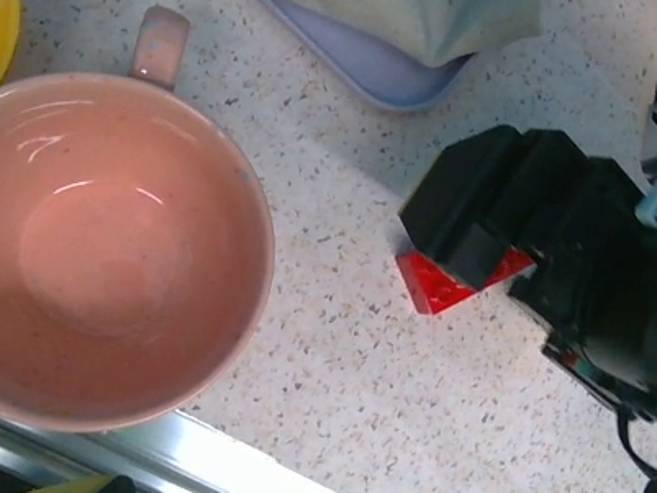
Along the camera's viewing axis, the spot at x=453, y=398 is 32.7cm out.
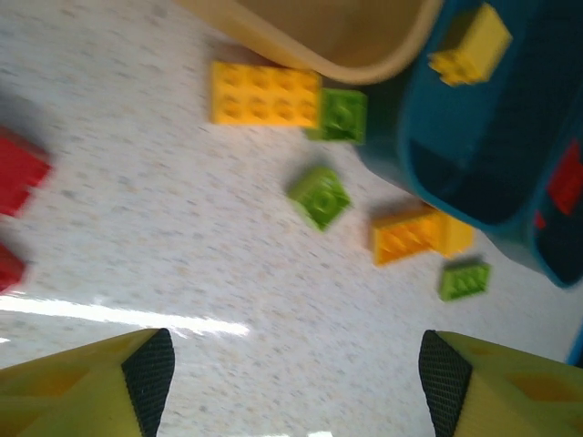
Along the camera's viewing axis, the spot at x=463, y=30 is 24.4cm out.
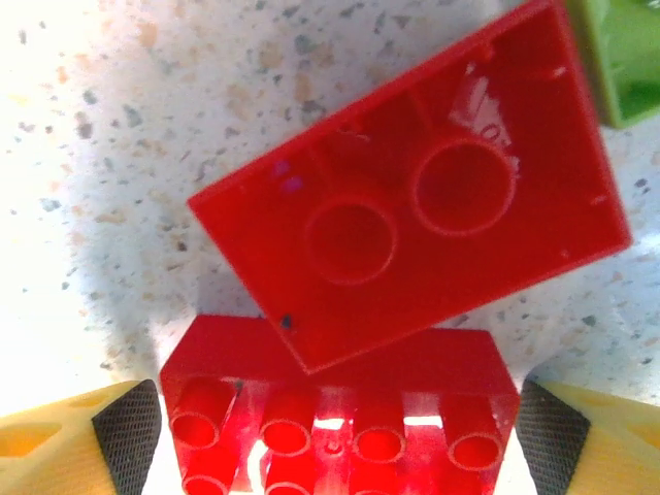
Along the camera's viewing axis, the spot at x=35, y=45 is 6.7cm out.
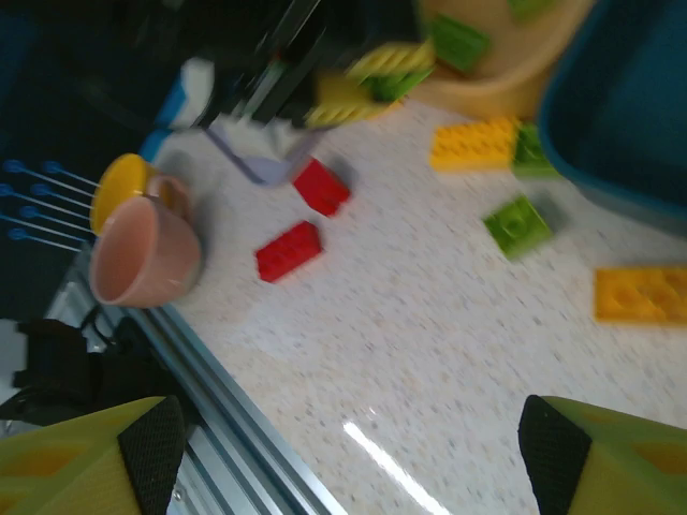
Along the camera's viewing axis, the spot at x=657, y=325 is 21.6cm out.
